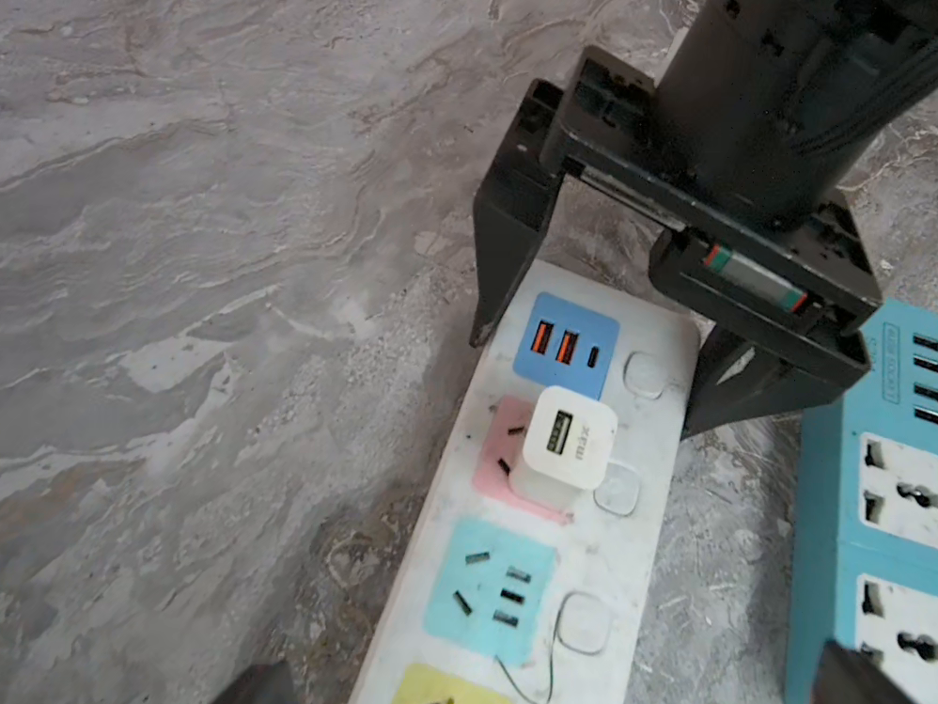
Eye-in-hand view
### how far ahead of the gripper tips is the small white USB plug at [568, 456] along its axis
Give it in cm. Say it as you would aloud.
Nine centimetres

